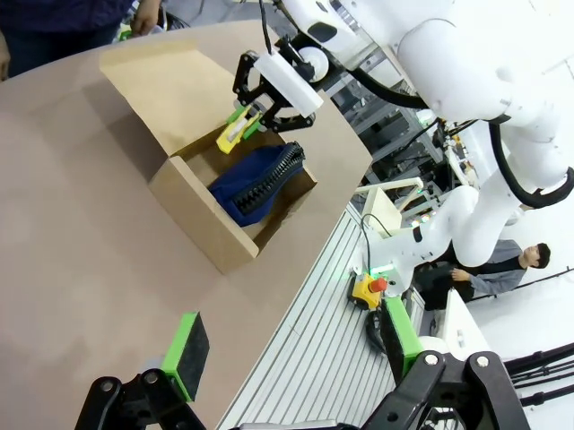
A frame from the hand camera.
Camera distance of the spot at pixel (522, 290)?
232.9 cm.

Estimate depth: the spot at pixel (83, 107).
41.9 cm.

Distance from camera to the spot at pixel (316, 212): does it exceed 30 cm?
Yes.

Checking: how far is the spot at pixel (263, 246) from my camera right now?
46.5 cm.

For the spot at pixel (145, 79) and the spot at pixel (13, 285), how much farther from the camera is the first?
14.9 cm.

What's the depth of the spot at pixel (110, 202) in this frame?
40.9 cm.

Estimate, in the real 3D scene, the distance from the spot at pixel (13, 285) to the spot at pixel (145, 79).
34.1 cm.

